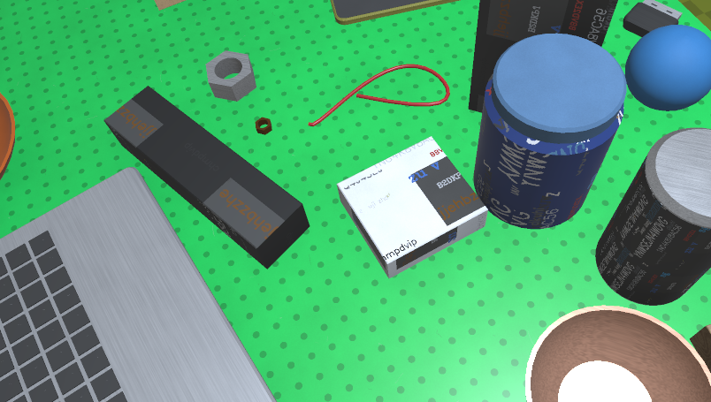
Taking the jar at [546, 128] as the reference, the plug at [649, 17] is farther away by 7.2 in.
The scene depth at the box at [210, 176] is 18.2 in.
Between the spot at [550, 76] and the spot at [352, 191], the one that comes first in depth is the spot at [550, 76].
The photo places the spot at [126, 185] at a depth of 19.6 in.
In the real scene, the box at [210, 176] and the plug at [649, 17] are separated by 15.9 in, point to point.
